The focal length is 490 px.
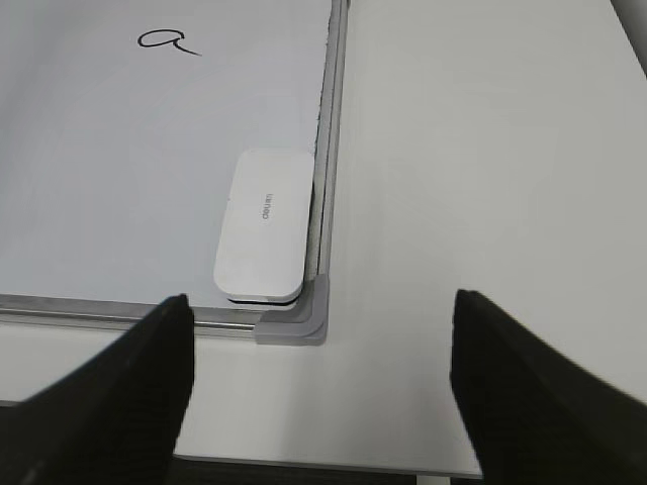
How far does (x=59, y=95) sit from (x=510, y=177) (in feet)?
1.373

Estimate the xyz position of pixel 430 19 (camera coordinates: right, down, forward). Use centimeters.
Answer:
(11.4, -22.4, 54.7)

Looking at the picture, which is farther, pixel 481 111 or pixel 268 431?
pixel 481 111

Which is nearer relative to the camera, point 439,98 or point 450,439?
point 450,439

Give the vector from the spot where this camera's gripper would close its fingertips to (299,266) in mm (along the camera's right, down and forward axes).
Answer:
(-16, 3, 210)

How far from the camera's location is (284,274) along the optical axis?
327 mm

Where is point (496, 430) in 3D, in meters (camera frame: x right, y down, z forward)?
(0.032, 0.039, 0.095)

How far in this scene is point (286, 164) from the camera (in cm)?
38.5

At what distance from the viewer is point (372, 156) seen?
431mm

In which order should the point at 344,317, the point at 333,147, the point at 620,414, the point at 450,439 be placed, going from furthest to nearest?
the point at 333,147 → the point at 344,317 → the point at 450,439 → the point at 620,414

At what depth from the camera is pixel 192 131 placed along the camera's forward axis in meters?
0.443

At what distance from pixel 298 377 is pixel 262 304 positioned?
0.053 meters

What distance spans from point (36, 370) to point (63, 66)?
0.316m

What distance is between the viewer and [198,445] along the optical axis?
0.300 m

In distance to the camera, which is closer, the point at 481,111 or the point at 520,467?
the point at 520,467

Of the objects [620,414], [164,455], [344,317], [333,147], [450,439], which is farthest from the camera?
[333,147]

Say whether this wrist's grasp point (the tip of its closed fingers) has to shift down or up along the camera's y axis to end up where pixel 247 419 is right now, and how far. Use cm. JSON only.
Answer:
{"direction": "down", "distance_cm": 9.5}

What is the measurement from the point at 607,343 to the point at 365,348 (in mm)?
158

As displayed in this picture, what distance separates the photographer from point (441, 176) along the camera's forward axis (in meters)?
0.416

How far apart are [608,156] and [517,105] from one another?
9.0 centimetres

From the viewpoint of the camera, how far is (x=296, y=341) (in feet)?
1.081

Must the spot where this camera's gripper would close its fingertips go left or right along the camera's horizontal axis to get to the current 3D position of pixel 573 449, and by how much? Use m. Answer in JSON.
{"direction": "right", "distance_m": 0.034}

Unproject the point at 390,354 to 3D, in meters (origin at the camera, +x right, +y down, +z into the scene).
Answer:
(0.043, 0.086, 0.329)

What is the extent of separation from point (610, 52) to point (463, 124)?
0.638ft

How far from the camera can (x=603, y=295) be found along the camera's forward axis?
34.8 cm

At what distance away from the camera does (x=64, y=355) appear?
0.333 metres

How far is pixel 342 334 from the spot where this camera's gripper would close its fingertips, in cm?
22.2
